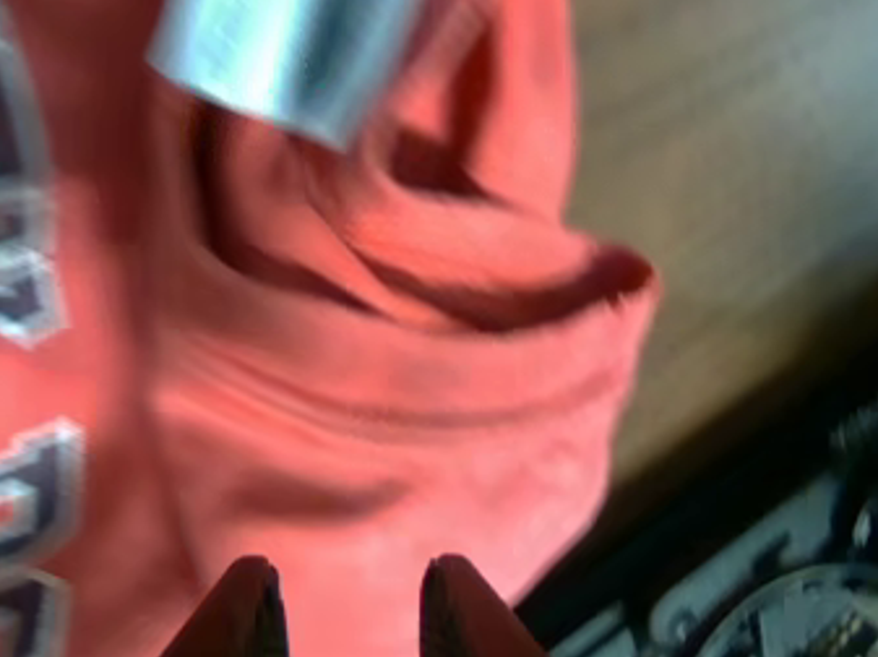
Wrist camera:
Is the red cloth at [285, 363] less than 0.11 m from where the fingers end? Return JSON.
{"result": true}
